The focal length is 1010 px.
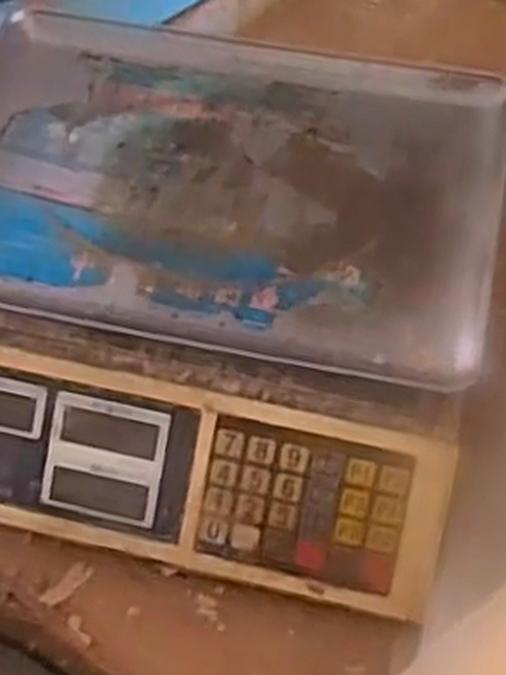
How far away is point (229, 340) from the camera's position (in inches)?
21.01

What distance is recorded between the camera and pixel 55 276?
0.552 meters

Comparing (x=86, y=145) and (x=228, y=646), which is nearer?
(x=228, y=646)

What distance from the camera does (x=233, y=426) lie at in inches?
20.95

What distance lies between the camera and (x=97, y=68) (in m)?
0.646

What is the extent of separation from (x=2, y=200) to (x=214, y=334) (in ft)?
0.502

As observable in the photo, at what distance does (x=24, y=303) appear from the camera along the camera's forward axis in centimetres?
55.3

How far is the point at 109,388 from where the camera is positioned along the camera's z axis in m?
0.547

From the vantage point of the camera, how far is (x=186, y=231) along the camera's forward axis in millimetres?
570

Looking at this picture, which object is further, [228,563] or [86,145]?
[86,145]

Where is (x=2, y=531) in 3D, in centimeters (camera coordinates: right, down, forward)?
(-14.3, 11.0, 58.7)

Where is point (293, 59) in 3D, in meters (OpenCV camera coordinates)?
(0.026, -0.177, 0.632)

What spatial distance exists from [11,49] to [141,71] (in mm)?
86

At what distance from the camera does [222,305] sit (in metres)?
0.539

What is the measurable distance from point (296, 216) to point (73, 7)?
0.348 metres

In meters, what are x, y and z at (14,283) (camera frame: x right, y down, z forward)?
(-0.129, -0.030, 0.550)

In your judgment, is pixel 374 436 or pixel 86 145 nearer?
pixel 374 436

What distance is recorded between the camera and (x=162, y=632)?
55.2 cm

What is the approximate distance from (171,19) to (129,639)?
0.509m

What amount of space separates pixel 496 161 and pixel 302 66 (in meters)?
0.138

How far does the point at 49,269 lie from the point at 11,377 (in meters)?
0.062
